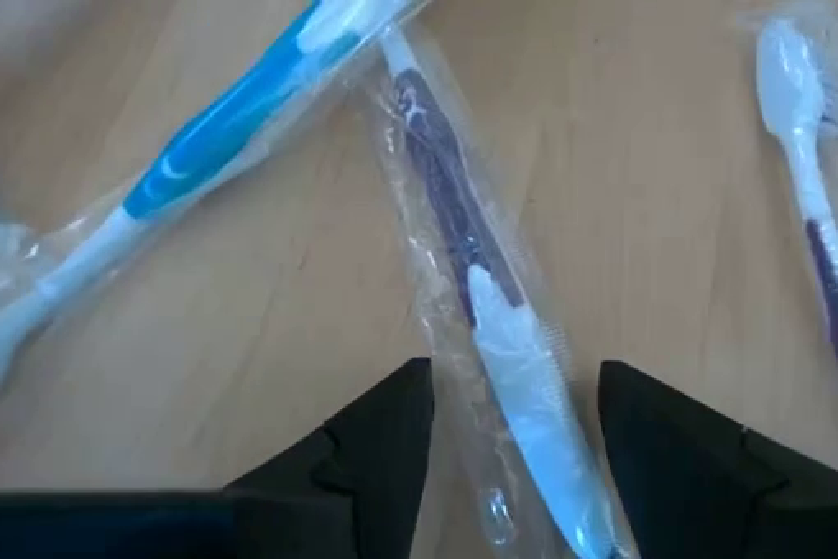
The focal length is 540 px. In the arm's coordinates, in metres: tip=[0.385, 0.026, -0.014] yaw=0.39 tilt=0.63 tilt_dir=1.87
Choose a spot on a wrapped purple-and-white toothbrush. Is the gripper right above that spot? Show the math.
Wrapped purple-and-white toothbrush: at (490, 344)
Going straight down, the gripper lands at: (522, 384)
Error right in the image ≈ -0.007 m
Error up in the image ≈ 0.007 m
Image right, in the arm's axes = (cos(yaw), sin(yaw)) = (cos(0.39), sin(0.39)) = (0.925, 0.380)
Image up, in the arm's axes = (-sin(yaw), cos(yaw)) = (-0.380, 0.925)
Move = error right × image right + error up × image up = -0.007 × (0.925, 0.380) + 0.007 × (-0.380, 0.925) = (-0.009, 0.004) m
Target = tip + move = (0.385, 0.026) + (-0.009, 0.004) = (0.376, 0.030) m
Distance to move = √((-0.009)² + 0.004²) = 0.010 m
Lined up (within 0.02 m)? 0.010 < 0.02, so yes
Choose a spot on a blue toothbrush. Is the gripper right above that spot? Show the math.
Blue toothbrush: at (217, 140)
Going straight down, the gripper lands at: (522, 384)
Error right in the image ≈ -0.062 m
Error up in the image ≈ 0.045 m
Image right, in the arm's axes = (cos(yaw), sin(yaw)) = (cos(0.39), sin(0.39)) = (0.925, 0.380)
Image up, in the arm's axes = (-sin(yaw), cos(yaw)) = (-0.380, 0.925)
Move = error right × image right + error up × image up = -0.062 × (0.925, 0.380) + 0.045 × (-0.380, 0.925) = (-0.074, 0.018) m
Target = tip + move = (0.385, 0.026) + (-0.074, 0.018) = (0.311, 0.044) m
Distance to move = √((-0.074)² + 0.018²) = 0.076 m
Lined up (within 0.02 m)? 0.076 ≥ 0.02, so no
